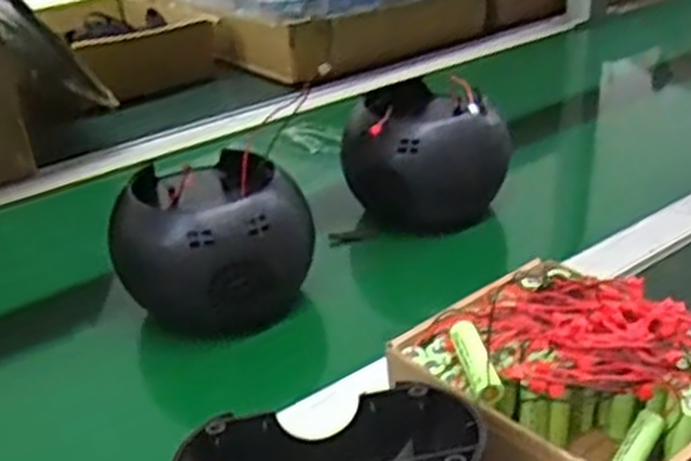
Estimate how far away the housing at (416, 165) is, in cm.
69.3
